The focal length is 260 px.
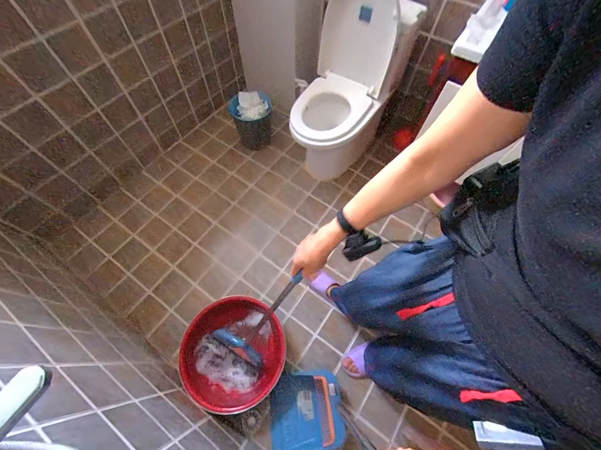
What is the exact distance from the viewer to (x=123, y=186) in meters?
1.40

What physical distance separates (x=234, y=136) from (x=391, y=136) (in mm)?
920

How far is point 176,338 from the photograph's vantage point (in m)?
1.10

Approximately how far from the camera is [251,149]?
61.34 inches

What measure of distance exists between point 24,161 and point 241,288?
3.362 ft

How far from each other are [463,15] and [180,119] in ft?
4.80

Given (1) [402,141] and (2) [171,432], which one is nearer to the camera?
(2) [171,432]

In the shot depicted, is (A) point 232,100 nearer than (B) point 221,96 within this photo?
Yes

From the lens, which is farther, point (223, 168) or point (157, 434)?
point (223, 168)

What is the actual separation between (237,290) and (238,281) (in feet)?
0.18

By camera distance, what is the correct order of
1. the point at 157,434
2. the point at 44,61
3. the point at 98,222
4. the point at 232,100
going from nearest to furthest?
1. the point at 157,434
2. the point at 44,61
3. the point at 98,222
4. the point at 232,100

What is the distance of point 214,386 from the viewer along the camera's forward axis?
0.99 meters

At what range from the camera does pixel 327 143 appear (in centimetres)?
112.3

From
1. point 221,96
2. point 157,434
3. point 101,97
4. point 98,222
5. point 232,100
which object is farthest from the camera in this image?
point 221,96

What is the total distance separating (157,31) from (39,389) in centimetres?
135.2

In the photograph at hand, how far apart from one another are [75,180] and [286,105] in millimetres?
1194

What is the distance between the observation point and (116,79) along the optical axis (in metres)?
1.10

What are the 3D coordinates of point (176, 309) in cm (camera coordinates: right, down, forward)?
(-55.5, 37.9, 117.5)

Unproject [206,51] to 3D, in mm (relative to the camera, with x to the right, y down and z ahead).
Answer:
(-453, -837, 1263)

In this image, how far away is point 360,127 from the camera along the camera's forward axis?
1125 mm

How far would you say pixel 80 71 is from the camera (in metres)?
1.00

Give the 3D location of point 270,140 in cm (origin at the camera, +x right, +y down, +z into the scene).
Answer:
(-17.6, -50.5, 156.3)

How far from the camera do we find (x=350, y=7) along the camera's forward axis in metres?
1.00
